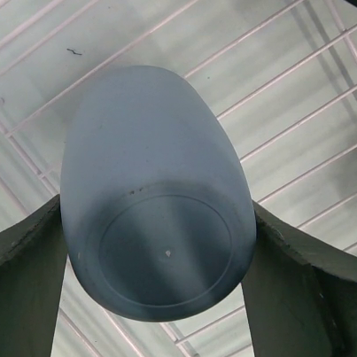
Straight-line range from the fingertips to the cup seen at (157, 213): 0.054 m.
